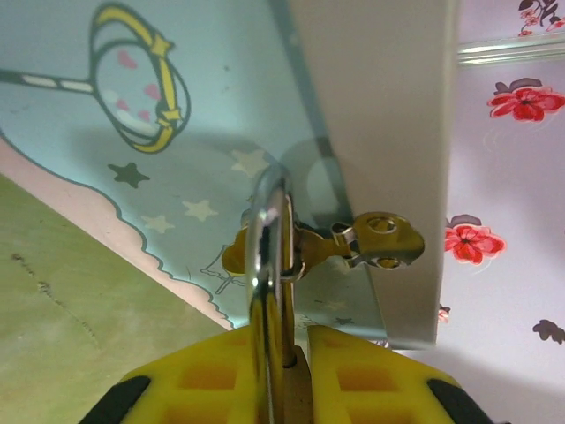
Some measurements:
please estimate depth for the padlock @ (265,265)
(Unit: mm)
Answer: 56 millimeters
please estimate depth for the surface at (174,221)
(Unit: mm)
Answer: 79 millimeters
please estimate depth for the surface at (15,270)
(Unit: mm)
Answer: 90 millimeters
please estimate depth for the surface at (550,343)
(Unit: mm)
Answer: 539 millimeters
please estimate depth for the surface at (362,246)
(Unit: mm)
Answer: 69 millimeters
